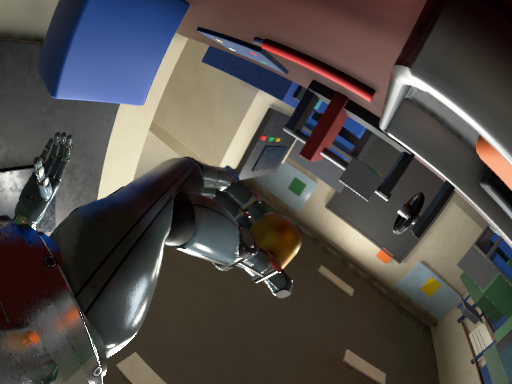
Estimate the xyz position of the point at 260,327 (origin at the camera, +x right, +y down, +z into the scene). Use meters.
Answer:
(0.085, 2.545, 4.032)

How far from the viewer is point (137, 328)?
60mm

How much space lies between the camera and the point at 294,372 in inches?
133.36

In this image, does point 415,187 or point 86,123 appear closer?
point 86,123

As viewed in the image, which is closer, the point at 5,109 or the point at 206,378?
the point at 5,109

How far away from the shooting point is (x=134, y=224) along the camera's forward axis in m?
0.070

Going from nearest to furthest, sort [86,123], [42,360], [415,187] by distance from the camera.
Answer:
1. [42,360]
2. [86,123]
3. [415,187]

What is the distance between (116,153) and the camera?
3.389 ft

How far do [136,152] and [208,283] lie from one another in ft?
12.566

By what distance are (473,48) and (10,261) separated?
0.438 ft

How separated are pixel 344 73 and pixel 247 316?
4613 millimetres

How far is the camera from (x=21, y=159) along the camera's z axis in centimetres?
56.0

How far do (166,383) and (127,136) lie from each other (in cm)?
318.8

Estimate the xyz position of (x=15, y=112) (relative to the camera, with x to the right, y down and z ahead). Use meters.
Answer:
(-0.766, -0.253, 0.460)

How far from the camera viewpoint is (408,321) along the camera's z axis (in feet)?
20.866

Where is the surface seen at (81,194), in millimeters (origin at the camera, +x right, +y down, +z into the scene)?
(-799, 11, 902)

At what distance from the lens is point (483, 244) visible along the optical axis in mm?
2667

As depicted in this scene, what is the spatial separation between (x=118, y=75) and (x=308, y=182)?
799.8cm

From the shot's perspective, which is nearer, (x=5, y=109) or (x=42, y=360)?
(x=42, y=360)

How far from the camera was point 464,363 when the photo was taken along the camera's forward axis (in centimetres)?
371.7

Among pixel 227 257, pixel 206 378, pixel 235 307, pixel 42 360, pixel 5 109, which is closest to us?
pixel 42 360

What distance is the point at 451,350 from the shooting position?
462.6 cm

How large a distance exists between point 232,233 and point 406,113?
198 millimetres
